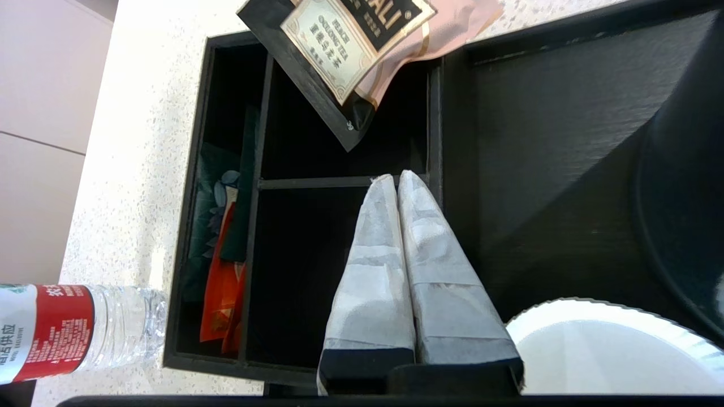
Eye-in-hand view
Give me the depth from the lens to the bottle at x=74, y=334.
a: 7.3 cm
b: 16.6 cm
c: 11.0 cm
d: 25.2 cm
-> d
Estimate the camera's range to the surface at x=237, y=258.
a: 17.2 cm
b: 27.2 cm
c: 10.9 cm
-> a
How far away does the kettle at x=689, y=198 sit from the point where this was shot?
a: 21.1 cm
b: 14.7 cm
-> b
